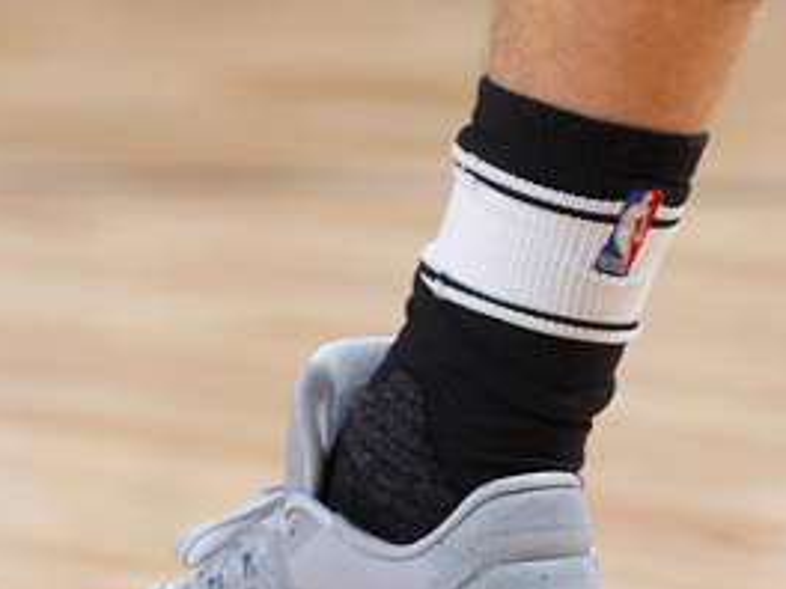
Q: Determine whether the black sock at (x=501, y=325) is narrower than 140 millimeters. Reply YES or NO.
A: YES
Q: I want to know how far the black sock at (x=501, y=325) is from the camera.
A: 66.7 inches
